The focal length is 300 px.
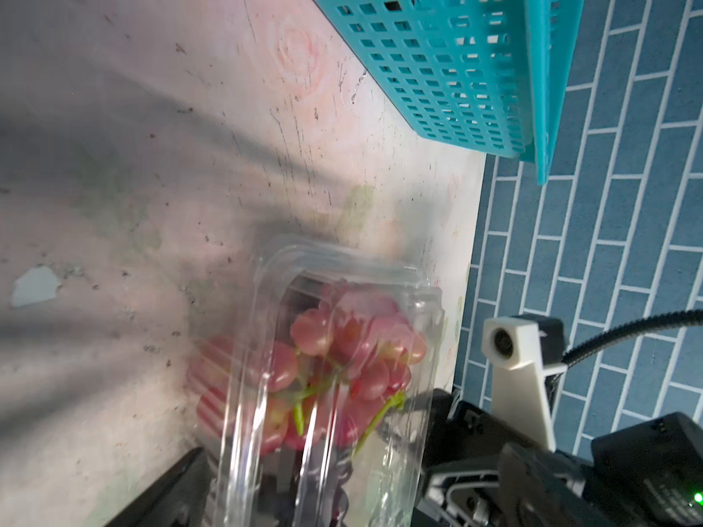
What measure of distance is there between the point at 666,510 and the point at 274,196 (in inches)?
11.18

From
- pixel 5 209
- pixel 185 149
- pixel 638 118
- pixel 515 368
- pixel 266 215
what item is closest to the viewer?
pixel 5 209

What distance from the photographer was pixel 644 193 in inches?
17.29

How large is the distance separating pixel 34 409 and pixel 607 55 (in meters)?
0.69

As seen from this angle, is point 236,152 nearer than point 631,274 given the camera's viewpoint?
Yes

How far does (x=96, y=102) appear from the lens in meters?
0.10

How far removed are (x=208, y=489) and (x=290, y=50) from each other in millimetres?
174

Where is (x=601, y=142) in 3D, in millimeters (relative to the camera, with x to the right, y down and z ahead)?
(389, -175, 466)

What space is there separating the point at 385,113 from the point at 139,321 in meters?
0.20

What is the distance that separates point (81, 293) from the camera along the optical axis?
0.10 m

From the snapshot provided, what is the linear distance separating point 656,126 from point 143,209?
0.63 meters

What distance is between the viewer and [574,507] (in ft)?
0.21

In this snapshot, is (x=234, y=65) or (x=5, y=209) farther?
(x=234, y=65)

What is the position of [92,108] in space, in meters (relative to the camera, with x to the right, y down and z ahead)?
(-0.079, -0.044, 0.094)

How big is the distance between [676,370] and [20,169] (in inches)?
27.52

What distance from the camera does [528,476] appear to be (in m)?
0.08

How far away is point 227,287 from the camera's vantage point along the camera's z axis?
13.8cm

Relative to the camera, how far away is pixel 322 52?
167 millimetres

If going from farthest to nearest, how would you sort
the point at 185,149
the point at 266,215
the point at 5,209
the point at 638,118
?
1. the point at 638,118
2. the point at 266,215
3. the point at 185,149
4. the point at 5,209

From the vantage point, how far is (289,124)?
15.5 centimetres

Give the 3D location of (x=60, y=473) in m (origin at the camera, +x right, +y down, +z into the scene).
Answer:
(-0.098, 0.066, 0.096)

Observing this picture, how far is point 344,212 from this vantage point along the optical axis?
0.663 ft

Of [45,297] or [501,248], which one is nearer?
[45,297]
